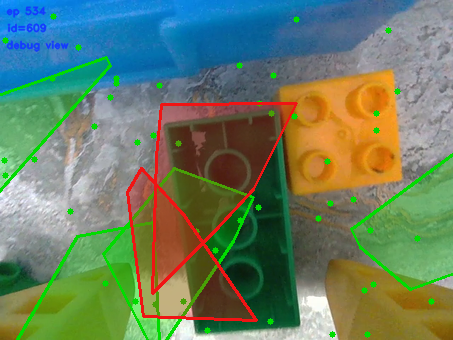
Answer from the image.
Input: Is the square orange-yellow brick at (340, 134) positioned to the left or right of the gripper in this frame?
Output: right
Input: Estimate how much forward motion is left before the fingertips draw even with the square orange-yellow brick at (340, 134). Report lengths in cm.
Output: 0.6
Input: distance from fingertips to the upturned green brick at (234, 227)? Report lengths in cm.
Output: 1.6
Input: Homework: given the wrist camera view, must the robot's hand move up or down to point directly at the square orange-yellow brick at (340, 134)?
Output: up
